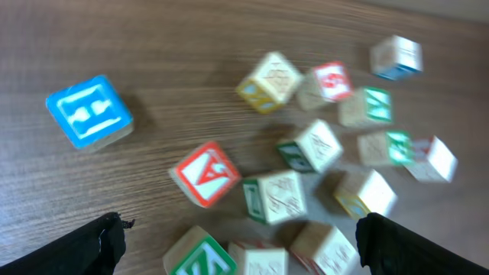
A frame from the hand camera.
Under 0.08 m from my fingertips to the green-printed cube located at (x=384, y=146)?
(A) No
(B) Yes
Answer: (A)
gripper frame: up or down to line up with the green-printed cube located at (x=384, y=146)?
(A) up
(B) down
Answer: (B)
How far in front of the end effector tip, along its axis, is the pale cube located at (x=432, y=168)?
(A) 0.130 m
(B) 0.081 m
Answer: (A)
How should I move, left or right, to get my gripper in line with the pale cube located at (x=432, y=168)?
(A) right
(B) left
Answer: (A)
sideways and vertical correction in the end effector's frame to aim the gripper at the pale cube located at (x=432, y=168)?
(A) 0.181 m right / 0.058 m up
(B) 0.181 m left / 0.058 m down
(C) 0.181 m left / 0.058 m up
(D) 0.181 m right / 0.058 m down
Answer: (D)
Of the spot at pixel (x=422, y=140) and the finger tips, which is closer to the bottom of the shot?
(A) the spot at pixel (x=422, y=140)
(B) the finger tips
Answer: (B)
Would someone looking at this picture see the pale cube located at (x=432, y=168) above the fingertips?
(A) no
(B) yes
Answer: (B)
